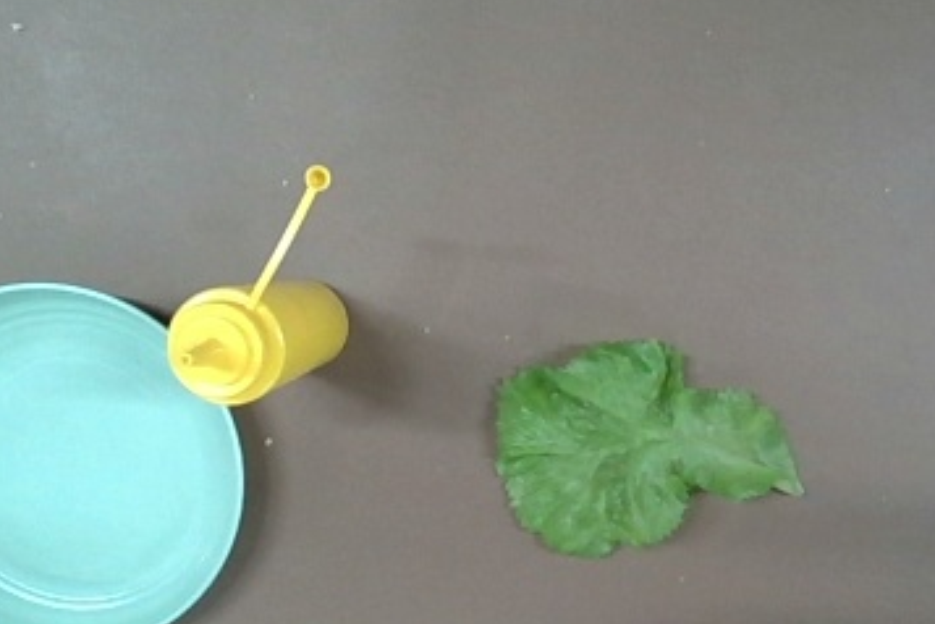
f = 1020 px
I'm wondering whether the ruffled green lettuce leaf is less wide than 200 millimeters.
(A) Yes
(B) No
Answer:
A
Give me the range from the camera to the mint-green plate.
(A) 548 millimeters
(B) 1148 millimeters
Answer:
A
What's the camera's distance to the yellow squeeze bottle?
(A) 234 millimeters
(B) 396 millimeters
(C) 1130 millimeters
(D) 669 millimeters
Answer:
B
